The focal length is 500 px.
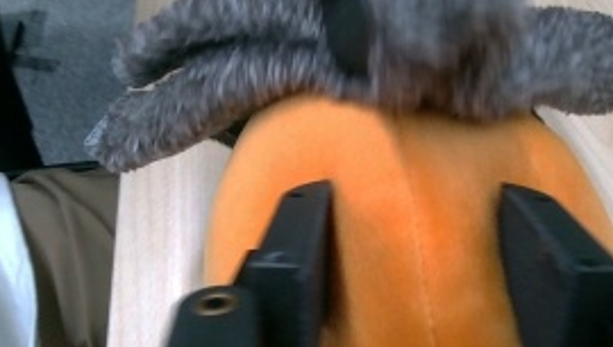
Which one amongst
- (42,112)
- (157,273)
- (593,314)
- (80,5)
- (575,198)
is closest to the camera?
(593,314)

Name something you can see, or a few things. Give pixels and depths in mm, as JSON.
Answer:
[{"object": "cloth", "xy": [250, 62], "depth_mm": 121}, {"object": "plush", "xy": [418, 289], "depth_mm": 97}]

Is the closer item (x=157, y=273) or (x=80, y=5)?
(x=157, y=273)

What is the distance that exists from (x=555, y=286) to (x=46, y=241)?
11.80 inches

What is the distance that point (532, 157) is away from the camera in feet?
0.341

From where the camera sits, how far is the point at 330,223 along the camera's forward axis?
90 millimetres

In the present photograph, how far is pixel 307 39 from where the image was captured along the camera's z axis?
0.374 ft

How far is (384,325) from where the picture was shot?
0.096 metres

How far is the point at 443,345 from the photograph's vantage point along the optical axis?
94 mm

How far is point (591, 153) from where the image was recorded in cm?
23.2

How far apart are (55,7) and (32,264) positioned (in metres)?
1.317

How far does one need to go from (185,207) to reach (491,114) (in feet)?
0.497

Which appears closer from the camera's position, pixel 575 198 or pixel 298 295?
pixel 298 295

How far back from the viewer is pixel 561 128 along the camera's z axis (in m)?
0.242

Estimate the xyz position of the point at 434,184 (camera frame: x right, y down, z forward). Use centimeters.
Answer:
(2.8, 0.2, 10.5)

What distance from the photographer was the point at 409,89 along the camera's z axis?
0.339 feet

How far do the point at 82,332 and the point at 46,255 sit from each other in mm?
49

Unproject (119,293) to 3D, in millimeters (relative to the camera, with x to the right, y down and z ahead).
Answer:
(-73, 48, 204)
